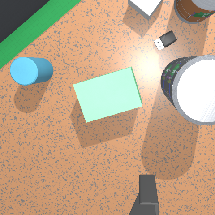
> gripper to the block at pixel column 108, row 94 move?? left right up down fwd back
[cm]
left 7.1, up 4.0, forward 13.4
> Exercise: find the lateral displacement from the fingertips to the cylinder at pixel column 31, row 70. [cm]
left 16.3
> How much do the fingers need to go left or right to get in line with the can at pixel column 203, row 88 (cm)?
right 2.3
> What about the plug at pixel column 165, row 40, within 30 cm of the jaw tips? Answer yes or no.
Yes.
> From the camera's perspective on the wrist, up or down to point at the can at pixel column 203, row 88?
up
> How much more forward travel do the fingers need to be level with the can at pixel column 203, row 88 (cm)? Just the number.
7.2
